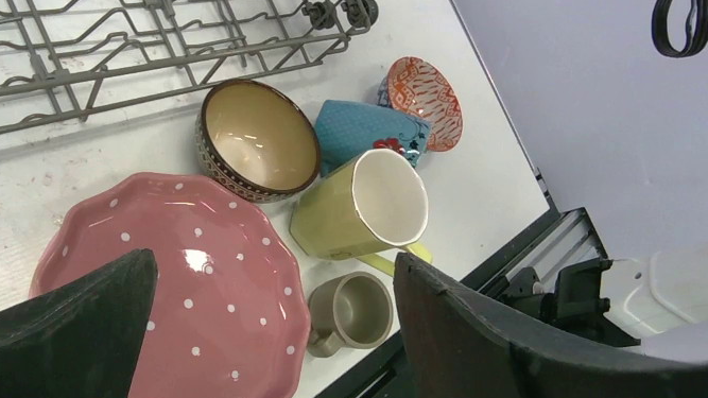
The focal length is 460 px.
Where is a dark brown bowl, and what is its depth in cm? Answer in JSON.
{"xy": [256, 137], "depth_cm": 43.1}
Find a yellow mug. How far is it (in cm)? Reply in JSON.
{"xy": [340, 232], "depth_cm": 37.6}
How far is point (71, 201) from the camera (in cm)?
34.9
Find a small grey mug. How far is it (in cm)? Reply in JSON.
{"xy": [349, 303], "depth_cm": 44.1}
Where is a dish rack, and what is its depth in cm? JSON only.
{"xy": [5, 39], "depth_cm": 35.2}
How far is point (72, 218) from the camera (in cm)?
28.8
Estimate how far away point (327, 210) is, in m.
0.368
